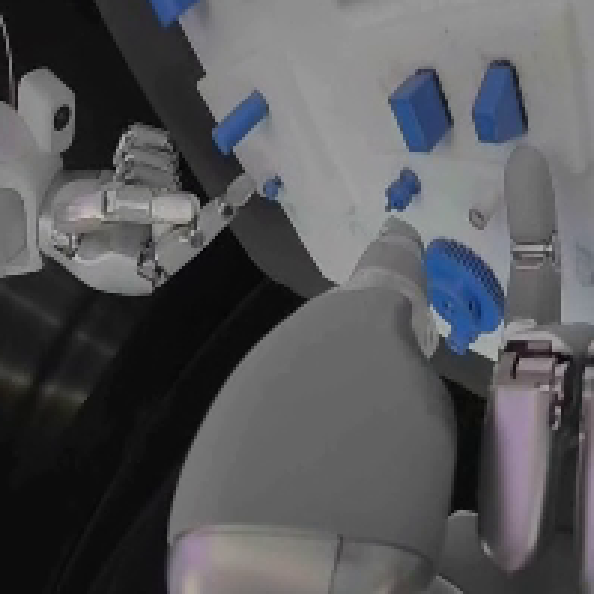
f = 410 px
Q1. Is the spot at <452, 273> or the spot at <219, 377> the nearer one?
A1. The spot at <452, 273>.

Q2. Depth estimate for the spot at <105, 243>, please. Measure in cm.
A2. Roughly 32.4cm.

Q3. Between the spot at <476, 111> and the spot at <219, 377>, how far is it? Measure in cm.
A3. Roughly 123.0cm.

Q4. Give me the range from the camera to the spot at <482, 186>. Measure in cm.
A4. Roughly 16.4cm.

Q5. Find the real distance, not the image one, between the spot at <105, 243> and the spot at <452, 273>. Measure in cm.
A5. Roughly 26.9cm.

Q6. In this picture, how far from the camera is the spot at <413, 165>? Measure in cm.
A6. Roughly 19.6cm.

